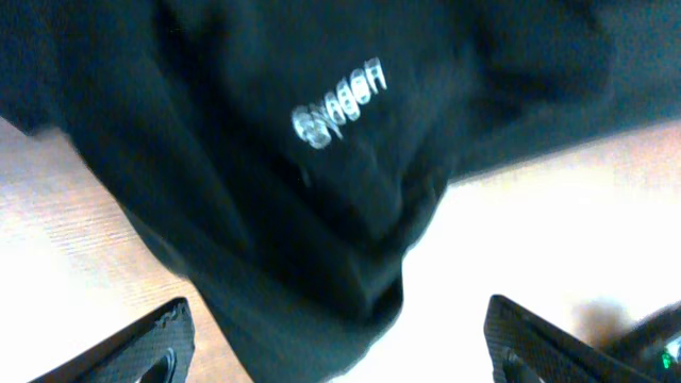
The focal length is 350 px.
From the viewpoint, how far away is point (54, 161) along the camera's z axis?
11.9 centimetres

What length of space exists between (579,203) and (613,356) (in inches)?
10.31

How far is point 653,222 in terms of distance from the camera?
0.331m

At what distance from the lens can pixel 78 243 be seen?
130 mm

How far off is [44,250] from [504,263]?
0.263 meters

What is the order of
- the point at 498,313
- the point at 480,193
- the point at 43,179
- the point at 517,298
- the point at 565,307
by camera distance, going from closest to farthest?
1. the point at 498,313
2. the point at 43,179
3. the point at 480,193
4. the point at 517,298
5. the point at 565,307

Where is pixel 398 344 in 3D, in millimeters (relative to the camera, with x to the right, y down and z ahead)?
(38, 103, 234)

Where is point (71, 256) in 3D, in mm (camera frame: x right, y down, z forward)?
(-104, 25, 131)

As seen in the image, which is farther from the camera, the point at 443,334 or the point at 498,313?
the point at 443,334

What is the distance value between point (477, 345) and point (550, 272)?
0.281 ft

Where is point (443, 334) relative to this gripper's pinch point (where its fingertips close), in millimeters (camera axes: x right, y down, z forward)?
(75, 71, 157)

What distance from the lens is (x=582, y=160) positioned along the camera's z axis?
0.246m

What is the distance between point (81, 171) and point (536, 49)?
166 mm

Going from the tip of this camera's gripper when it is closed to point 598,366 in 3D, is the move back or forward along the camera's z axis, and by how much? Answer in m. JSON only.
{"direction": "back", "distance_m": 0.037}

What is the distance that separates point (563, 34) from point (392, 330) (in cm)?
18.6

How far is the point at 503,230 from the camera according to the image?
0.237 metres

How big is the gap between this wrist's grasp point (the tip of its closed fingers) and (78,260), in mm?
108

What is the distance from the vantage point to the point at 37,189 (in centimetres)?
11.9

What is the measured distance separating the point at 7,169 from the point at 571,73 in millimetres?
195

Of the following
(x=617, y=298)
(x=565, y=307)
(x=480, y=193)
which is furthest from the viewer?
(x=617, y=298)

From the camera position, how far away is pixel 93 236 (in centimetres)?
13.2

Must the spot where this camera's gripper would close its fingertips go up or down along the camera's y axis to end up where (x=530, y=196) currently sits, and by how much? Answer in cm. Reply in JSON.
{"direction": "up", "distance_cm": 3.1}

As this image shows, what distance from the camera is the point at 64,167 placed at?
0.395 ft

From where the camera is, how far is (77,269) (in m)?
0.133

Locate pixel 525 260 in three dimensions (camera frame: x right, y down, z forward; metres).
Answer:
(0.139, 0.052, 0.261)

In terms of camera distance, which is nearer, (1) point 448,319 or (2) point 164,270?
(2) point 164,270

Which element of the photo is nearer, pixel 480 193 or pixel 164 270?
pixel 164 270
